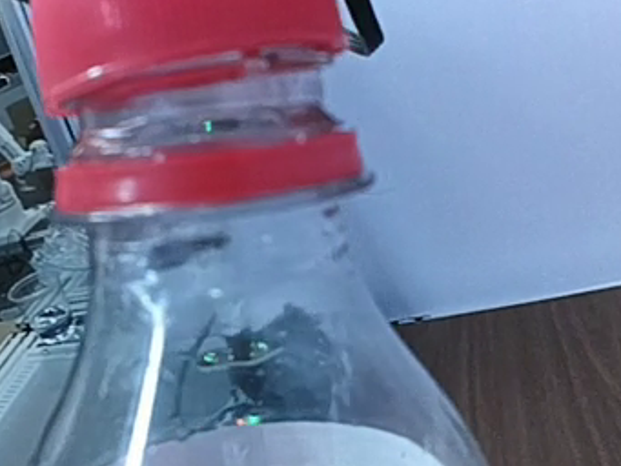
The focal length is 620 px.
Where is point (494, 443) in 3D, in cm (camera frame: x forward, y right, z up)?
(51.3, 16.6, -18.5)

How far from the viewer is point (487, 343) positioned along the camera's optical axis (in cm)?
64.0

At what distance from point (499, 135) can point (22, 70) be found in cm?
56.2

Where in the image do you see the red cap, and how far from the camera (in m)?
(188, 6), 0.047 m

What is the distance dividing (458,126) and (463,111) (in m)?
0.017

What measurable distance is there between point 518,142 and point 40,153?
100.0cm

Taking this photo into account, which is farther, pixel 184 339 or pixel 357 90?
pixel 357 90

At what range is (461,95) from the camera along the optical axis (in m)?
0.636

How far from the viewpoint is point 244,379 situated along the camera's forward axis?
0.055 metres

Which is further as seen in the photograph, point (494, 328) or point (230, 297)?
point (494, 328)

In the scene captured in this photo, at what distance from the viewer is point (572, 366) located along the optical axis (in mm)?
568

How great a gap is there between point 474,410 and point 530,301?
7.09 inches

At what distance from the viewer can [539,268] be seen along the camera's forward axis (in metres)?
0.710

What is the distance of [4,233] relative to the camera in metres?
1.253

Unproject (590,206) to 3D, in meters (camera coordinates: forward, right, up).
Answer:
(0.669, 0.326, 0.031)

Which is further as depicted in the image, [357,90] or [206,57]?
[357,90]

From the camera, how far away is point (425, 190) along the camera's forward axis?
2.259ft

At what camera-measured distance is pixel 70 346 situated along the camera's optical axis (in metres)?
0.845
